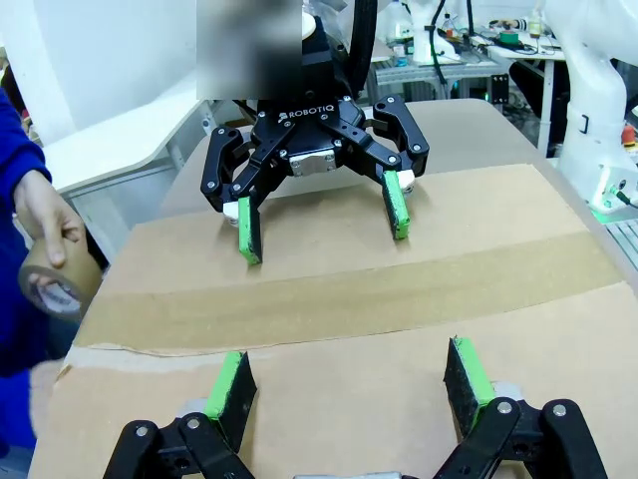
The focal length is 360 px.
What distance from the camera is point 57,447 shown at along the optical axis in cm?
13.3

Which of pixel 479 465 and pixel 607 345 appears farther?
pixel 607 345

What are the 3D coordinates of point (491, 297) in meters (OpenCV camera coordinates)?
(0.088, 0.027, 0.169)

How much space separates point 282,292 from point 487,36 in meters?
2.00

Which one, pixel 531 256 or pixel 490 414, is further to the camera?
pixel 531 256

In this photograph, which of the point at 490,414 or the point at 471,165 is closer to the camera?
the point at 490,414

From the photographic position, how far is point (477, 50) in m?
1.52

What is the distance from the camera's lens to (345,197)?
0.26m

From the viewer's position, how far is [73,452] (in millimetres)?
132

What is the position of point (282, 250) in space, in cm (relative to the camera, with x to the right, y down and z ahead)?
(-2.3, 0.4, 22.8)

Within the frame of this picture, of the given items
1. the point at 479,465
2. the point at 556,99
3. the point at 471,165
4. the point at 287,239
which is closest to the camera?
the point at 479,465

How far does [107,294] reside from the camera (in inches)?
8.89

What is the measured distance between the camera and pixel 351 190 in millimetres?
267

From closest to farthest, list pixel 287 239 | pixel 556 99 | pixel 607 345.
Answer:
pixel 607 345
pixel 287 239
pixel 556 99

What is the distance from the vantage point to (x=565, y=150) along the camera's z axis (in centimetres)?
54.7

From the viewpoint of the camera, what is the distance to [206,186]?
0.734 feet

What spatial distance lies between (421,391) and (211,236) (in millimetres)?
180

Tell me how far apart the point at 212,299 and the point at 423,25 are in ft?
5.27

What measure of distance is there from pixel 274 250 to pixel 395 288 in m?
0.08

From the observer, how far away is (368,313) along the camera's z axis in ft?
0.58

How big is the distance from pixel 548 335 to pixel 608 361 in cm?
3.3

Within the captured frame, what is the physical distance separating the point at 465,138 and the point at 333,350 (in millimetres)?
474

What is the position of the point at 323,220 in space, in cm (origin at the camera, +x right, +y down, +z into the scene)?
(0.3, -1.7, 24.5)
